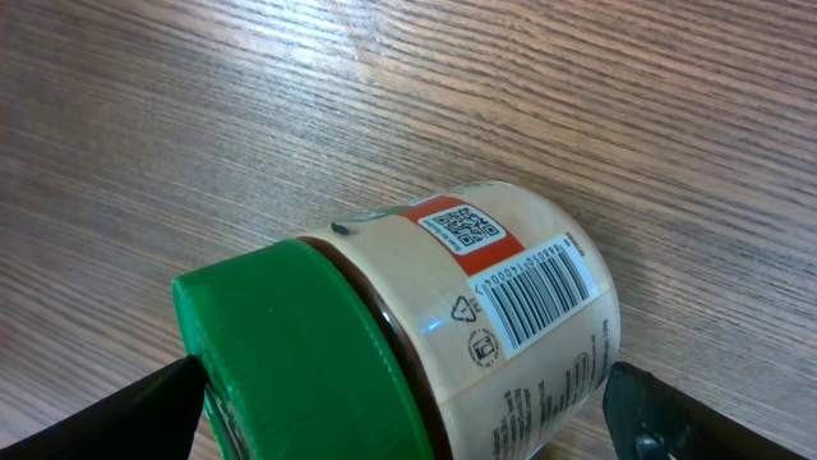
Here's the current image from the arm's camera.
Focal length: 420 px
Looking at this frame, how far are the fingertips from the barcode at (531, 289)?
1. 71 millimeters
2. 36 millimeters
2.
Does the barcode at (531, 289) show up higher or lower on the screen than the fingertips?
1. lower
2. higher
2.
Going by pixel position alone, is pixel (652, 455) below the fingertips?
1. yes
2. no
1.
